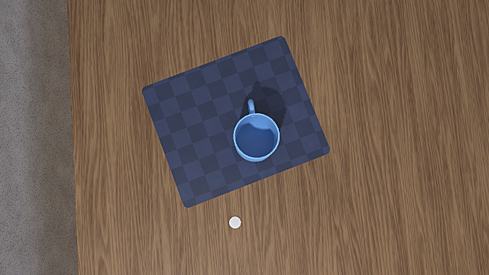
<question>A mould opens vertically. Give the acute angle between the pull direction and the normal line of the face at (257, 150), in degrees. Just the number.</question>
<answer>0</answer>
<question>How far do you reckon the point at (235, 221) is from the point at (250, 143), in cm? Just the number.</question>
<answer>17.2</answer>
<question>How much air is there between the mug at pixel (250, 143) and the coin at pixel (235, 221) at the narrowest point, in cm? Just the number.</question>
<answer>12.3</answer>
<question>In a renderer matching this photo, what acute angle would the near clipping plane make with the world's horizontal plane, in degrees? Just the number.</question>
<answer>6</answer>
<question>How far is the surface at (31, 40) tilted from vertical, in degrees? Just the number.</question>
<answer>0</answer>
